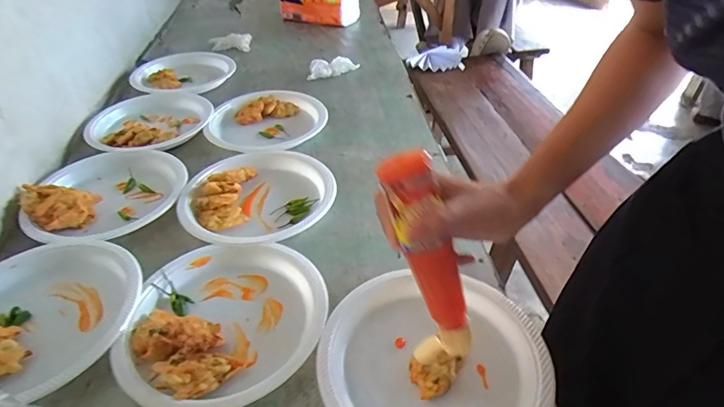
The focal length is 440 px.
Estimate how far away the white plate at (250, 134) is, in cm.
80.0
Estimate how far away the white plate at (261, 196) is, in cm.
62.5
